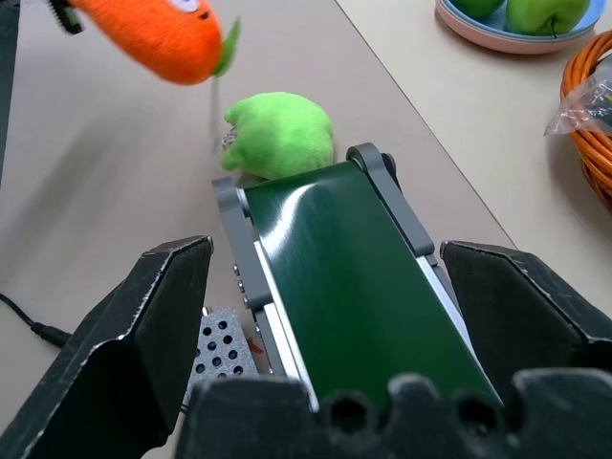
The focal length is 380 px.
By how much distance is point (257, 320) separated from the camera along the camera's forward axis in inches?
7.75

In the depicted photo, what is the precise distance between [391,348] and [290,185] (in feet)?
0.39

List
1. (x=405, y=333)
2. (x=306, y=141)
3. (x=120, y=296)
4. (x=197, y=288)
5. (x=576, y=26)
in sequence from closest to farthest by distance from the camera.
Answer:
(x=120, y=296) → (x=197, y=288) → (x=405, y=333) → (x=306, y=141) → (x=576, y=26)

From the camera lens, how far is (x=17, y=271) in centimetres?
27.7

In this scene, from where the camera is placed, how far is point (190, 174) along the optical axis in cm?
33.2

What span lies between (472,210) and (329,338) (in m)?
0.20

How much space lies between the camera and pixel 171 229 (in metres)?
0.30

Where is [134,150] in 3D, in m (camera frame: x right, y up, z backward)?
(-0.154, 0.073, -0.347)

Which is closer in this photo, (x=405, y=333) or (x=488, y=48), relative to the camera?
(x=405, y=333)

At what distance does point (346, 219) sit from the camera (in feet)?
0.77

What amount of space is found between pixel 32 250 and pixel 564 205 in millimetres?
438

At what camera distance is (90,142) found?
352mm

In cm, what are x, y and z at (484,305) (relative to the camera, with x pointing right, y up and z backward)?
(4.1, -1.7, -8.3)

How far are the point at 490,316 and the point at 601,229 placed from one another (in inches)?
12.20

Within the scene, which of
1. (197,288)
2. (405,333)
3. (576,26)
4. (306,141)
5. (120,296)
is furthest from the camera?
(576,26)

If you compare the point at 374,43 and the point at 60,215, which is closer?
the point at 60,215

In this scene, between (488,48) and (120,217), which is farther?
(488,48)

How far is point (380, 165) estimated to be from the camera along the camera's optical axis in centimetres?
25.7

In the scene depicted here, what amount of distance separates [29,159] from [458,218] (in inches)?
14.99

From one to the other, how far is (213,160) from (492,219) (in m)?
0.25

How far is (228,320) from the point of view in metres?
0.23

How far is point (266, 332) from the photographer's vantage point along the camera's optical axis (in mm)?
193

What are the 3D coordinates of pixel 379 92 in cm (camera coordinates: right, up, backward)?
(8.4, 14.7, -40.4)
